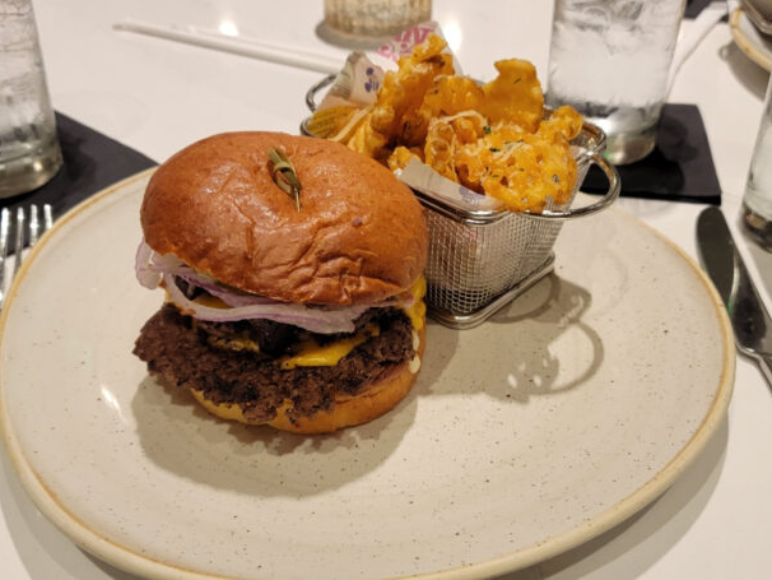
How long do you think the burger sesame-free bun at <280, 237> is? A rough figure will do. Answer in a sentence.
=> The real-world length of the burger sesame-free bun at <280, 237> comes to approximately 11 cm.
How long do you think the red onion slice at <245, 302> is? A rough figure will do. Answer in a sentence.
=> The real-world length of the red onion slice at <245, 302> comes to approximately 10 cm.
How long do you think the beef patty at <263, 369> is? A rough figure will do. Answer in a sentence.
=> The real-world length of the beef patty at <263, 369> comes to approximately 10 cm.
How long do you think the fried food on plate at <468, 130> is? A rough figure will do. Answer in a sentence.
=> The real-world length of the fried food on plate at <468, 130> comes to approximately 11 cm.
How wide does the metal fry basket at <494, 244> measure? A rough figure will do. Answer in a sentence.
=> The metal fry basket at <494, 244> has a width of 9 cm.
